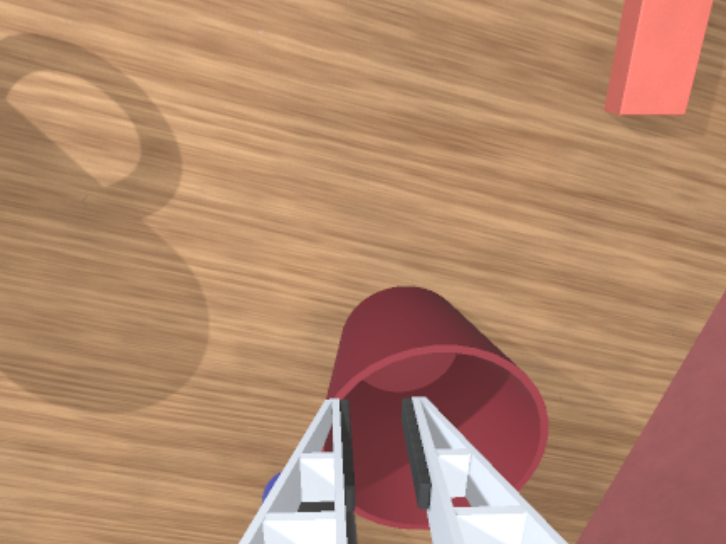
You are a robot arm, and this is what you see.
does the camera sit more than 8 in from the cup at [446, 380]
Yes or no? yes
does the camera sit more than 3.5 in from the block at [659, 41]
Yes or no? yes
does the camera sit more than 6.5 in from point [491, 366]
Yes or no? yes
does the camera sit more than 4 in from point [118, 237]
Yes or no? yes
